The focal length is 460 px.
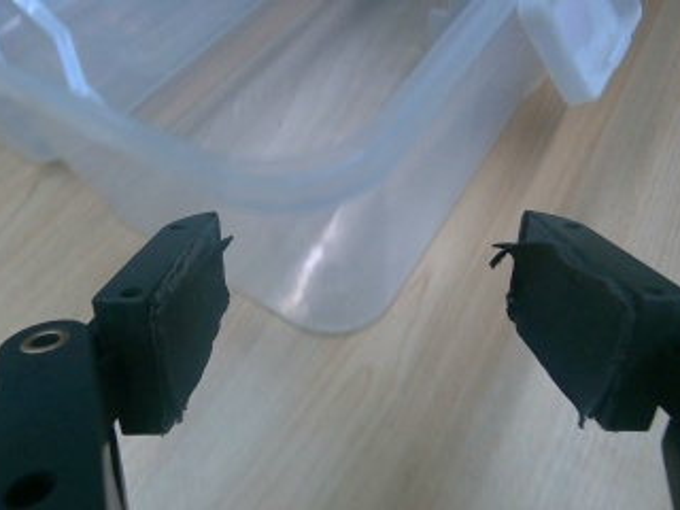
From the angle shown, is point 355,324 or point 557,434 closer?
point 557,434

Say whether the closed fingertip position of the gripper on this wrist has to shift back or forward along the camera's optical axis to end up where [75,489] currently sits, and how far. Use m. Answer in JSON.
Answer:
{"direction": "back", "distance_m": 0.065}

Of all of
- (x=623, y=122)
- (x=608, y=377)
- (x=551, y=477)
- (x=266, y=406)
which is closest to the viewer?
(x=608, y=377)

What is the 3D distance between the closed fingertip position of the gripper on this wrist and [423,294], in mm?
91

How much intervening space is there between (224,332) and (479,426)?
110mm

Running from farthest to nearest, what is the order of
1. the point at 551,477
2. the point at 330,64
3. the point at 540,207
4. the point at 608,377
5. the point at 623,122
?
the point at 330,64, the point at 623,122, the point at 540,207, the point at 551,477, the point at 608,377

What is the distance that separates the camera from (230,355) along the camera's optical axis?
194 mm

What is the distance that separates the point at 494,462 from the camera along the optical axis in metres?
0.161

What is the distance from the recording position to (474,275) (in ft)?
0.659

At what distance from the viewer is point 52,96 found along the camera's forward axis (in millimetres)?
149

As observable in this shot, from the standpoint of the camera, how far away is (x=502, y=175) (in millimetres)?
230

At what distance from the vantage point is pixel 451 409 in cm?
17.2

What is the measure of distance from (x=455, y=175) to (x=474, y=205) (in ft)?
0.065

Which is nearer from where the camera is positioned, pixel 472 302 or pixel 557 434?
pixel 557 434

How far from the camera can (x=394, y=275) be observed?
0.205m

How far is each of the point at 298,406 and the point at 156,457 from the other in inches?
2.26

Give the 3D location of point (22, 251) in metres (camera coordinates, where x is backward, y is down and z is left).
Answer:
(-0.242, -0.002, 0.169)

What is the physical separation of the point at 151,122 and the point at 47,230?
0.090m

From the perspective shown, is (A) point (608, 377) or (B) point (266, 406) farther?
(B) point (266, 406)

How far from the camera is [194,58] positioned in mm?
321

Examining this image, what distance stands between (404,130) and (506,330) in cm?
10.2

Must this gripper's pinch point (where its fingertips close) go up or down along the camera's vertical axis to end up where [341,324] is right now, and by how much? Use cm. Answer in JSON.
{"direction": "down", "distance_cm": 2.3}

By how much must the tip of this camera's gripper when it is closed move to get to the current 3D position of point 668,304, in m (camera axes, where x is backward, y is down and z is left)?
(0.043, 0.001, -0.040)

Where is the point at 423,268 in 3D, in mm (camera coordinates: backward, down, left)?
(-206, 6, -37)

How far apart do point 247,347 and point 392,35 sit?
229mm

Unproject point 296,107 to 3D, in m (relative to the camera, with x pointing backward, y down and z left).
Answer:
(-0.277, -0.089, 0.026)

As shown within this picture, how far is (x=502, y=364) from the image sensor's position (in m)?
0.179
